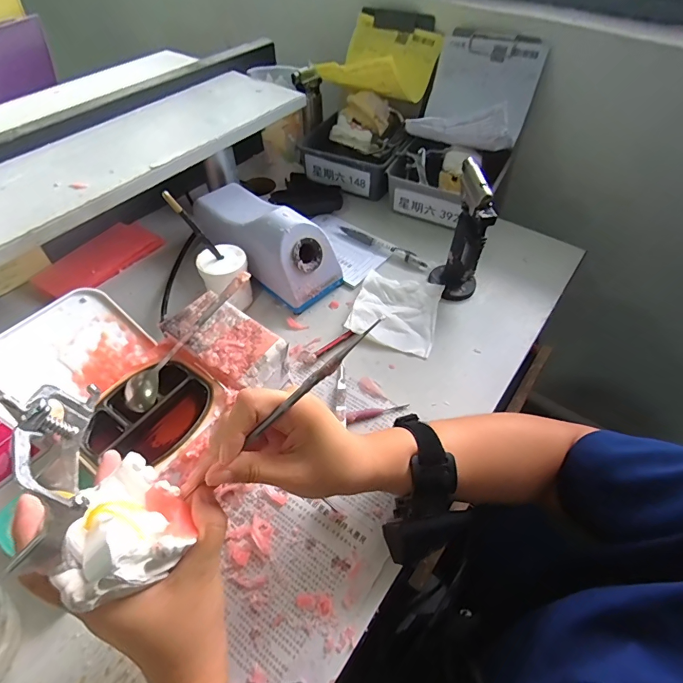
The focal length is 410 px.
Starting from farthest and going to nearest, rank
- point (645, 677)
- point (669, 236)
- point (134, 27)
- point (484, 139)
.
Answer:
point (134, 27)
point (669, 236)
point (484, 139)
point (645, 677)

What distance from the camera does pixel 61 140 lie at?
51.1 cm

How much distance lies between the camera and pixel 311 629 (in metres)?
0.304

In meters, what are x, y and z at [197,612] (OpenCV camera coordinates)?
(-0.085, 0.159, 0.239)

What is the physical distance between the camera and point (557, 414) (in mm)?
1011

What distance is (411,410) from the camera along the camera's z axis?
42.3 cm

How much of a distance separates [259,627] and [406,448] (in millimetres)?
174

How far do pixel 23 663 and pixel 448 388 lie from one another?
417 mm

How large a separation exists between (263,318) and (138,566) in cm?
32.3

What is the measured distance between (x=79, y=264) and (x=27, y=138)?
0.157 metres

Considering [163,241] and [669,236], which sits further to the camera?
[669,236]

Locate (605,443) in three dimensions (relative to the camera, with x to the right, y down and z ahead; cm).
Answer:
(21.9, 8.4, 33.6)

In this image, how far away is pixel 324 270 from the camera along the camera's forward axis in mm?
509

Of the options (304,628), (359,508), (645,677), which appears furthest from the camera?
(359,508)

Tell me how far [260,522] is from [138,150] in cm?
45.3

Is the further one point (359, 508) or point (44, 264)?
point (44, 264)

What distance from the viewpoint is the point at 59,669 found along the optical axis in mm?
287

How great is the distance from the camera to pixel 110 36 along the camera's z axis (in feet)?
3.560

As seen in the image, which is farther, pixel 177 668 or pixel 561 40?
pixel 561 40

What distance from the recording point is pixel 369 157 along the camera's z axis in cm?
68.8

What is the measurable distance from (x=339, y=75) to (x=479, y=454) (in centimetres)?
61.0

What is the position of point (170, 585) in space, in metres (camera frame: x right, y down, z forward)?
(-0.099, 0.141, 0.234)

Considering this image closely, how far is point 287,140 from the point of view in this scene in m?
0.694
